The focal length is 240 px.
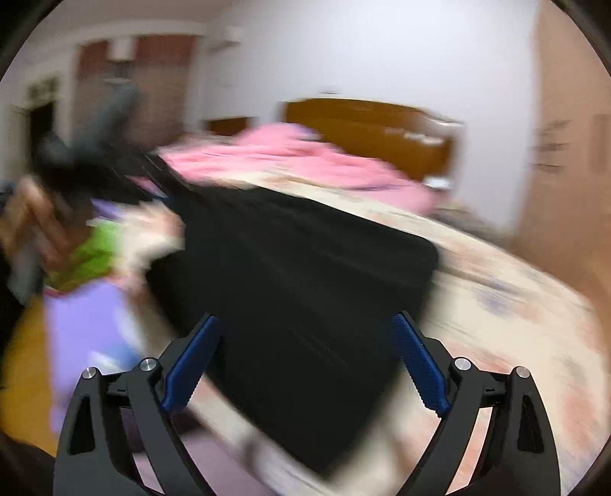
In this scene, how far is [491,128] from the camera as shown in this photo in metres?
1.113

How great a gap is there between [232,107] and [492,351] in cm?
361.7

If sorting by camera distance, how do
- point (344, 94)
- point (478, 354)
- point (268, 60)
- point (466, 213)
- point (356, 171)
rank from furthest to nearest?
point (268, 60), point (344, 94), point (466, 213), point (356, 171), point (478, 354)

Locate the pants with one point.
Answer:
[305, 275]

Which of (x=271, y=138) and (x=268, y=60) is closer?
(x=271, y=138)

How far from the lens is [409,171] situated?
151.6 cm

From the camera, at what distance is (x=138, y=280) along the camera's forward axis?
10.37 inches

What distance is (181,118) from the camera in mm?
3319

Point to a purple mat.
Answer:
(80, 327)

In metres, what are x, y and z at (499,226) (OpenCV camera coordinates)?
(1.453, -0.216, 1.334)

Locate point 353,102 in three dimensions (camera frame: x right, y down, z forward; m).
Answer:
(0.406, -1.311, 1.701)

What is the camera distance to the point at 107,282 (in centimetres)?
35.8

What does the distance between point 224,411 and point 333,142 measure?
2019 millimetres

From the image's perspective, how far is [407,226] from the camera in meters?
0.468

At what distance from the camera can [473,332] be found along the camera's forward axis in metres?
0.220

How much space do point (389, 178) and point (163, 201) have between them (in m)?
1.305

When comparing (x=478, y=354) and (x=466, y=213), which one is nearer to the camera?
(x=478, y=354)

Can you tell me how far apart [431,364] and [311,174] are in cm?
103.8

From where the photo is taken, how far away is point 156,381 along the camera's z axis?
0.062 meters
